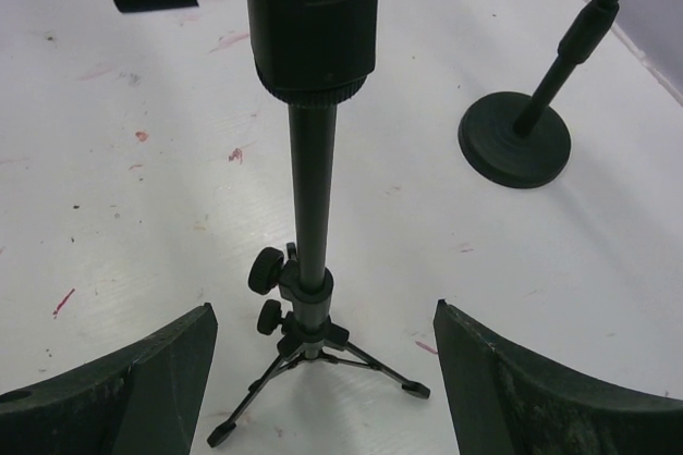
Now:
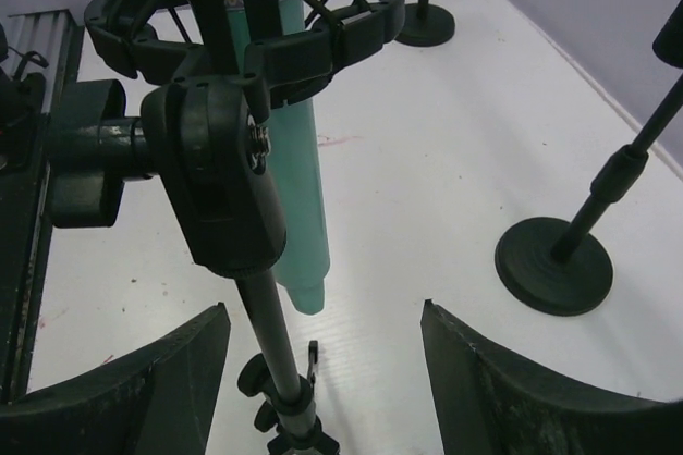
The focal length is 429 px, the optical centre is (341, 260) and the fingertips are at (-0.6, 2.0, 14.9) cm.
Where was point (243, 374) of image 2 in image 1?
[254, 271]
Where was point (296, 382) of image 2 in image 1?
[322, 269]
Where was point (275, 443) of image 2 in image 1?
[284, 342]
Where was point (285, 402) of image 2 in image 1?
[308, 289]
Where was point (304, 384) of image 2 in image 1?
[327, 273]
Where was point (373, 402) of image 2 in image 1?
[361, 293]
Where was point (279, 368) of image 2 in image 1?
[308, 255]
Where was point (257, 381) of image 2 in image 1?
[271, 275]
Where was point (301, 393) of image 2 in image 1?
[323, 281]
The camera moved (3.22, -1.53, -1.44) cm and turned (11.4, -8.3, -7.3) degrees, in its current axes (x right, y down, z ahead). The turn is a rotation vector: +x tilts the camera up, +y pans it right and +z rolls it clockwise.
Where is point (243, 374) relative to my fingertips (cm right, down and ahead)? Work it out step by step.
Match in image 1: (254, 271)
Lens distortion: small
Corrected for the turn = (254, 271) rotated by (-11.4, 8.3, 7.3) degrees = (310, 349)
Shift in x = 310 - 243 = 67 px
Pixels from centre = 310 - 341 = -31 px
Depth = (focal length * move right - pixels from centre * move ahead) / shift = (429 * 3.22 - (-31) * (-1.44)) / 67 = (1381.38 - 44.64) / 67 = 1336.74 / 67 = 20.0 cm
Right of the camera = (x - centre x) * depth / focal length = (243 - 341) * 20.0 / 429 = -4.6 cm
Down from the camera = (y - centre y) * depth / focal length = (374 - 260) * 20.0 / 429 = 5.3 cm
Offset = (right, down, depth) - fingertips = (-4.6, 5.3, 20.0) - (-0.6, 2.0, 14.9) = (-4.0, 3.3, 5.1) cm
Is that point where the fingertips would close? no
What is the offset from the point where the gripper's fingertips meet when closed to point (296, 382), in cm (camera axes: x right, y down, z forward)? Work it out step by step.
Match in image 1: (322, 269)
Lens distortion: small
Corrected for the turn = (322, 269) rotated by (-11.4, 8.3, 7.3) degrees = (378, 357)
Shift in x = 378 - 296 = 82 px
Pixels from centre = 378 - 341 = 37 px
Depth = (focal length * move right - pixels from centre * move ahead) / shift = (429 * 3.22 - 37 * (-1.44)) / 82 = (1381.38 - (-53.28)) / 82 = 1434.66 / 82 = 17.5 cm
Right of the camera = (x - centre x) * depth / focal length = (296 - 341) * 17.5 / 429 = -1.8 cm
Down from the camera = (y - centre y) * depth / focal length = (382 - 260) * 17.5 / 429 = 5.0 cm
Offset = (right, down, depth) - fingertips = (-1.8, 5.0, 17.5) - (-0.6, 2.0, 14.9) = (-1.2, 3.0, 2.6) cm
Is that point where the fingertips would close? no
